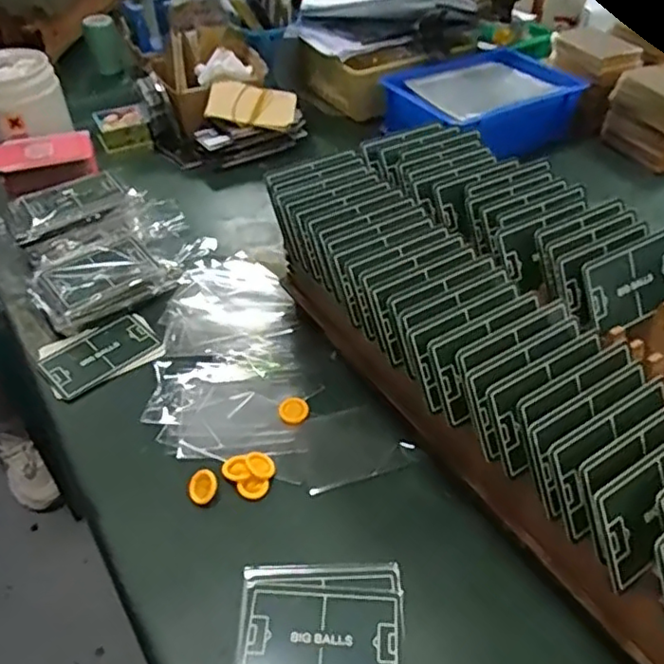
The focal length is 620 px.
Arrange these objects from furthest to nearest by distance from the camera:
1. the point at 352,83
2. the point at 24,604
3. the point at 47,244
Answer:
the point at 24,604 → the point at 352,83 → the point at 47,244

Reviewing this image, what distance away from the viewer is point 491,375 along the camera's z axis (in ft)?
1.065

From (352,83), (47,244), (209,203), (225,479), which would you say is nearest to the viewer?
(225,479)

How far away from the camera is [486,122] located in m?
0.639

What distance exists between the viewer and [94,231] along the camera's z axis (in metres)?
0.552

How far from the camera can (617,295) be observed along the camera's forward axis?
39.6 cm

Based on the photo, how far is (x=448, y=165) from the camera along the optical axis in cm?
47.9

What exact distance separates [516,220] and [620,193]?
25.7cm

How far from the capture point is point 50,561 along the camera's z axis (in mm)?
1139

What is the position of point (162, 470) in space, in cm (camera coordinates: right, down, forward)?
(-11.1, 9.0, 40.7)

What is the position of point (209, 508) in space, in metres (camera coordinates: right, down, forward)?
(-0.077, 0.111, 0.389)

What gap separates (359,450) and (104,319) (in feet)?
0.791

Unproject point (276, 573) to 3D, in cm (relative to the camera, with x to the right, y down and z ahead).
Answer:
(-3.2, 13.8, 35.6)

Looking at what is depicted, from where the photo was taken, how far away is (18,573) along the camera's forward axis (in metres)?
1.123

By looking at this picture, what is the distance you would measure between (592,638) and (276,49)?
2.268ft

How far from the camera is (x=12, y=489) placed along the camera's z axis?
47.89 inches

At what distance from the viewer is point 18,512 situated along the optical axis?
3.956 feet

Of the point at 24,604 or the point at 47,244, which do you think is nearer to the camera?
the point at 47,244

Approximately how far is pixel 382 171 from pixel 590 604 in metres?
0.319

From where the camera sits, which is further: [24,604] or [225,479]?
[24,604]

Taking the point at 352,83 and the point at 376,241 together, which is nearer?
the point at 376,241

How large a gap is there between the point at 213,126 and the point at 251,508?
463 millimetres

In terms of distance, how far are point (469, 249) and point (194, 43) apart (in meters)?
0.521
